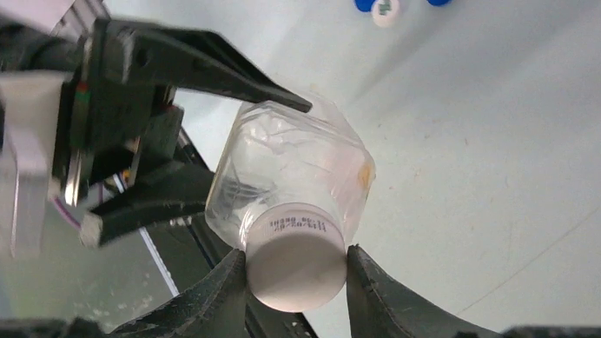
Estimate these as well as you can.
- Treating the picture as a map oriented with south at the top, which is further south: the bottle near column 293, row 178 or the white cap near column 296, row 247? Return JSON.
- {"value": "the bottle"}
- Suppose you tipped the photo onto its side so its top edge faced right. Which of the bottle near column 293, row 178 or the white cap near column 296, row 247 would sit nearer the left edge? Return JSON.
- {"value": "the white cap"}
